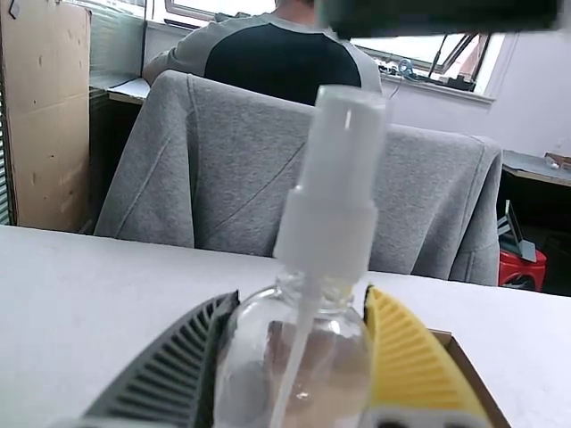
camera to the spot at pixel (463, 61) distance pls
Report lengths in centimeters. 208.0 centimetres
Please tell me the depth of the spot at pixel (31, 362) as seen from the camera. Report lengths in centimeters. 29.3 centimetres
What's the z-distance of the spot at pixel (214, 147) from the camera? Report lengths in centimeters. 46.3 centimetres
